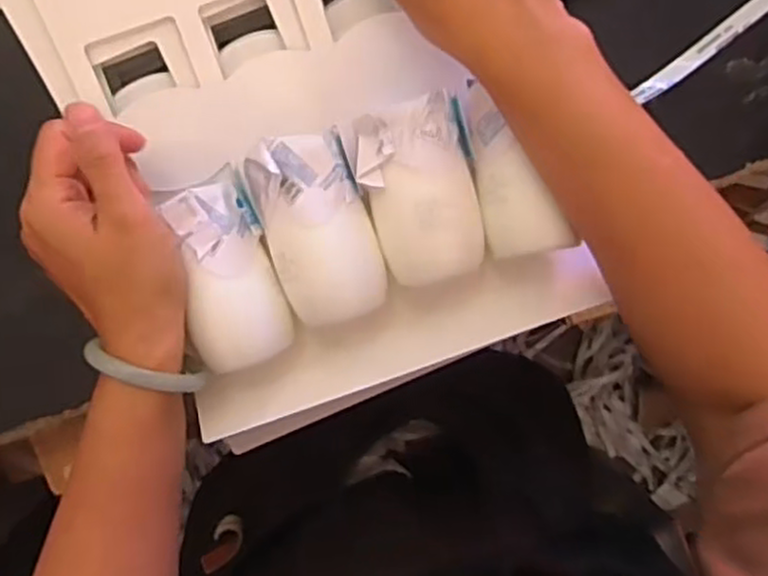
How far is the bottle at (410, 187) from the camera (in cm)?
40.1
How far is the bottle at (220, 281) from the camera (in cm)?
40.1
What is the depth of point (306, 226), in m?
0.369
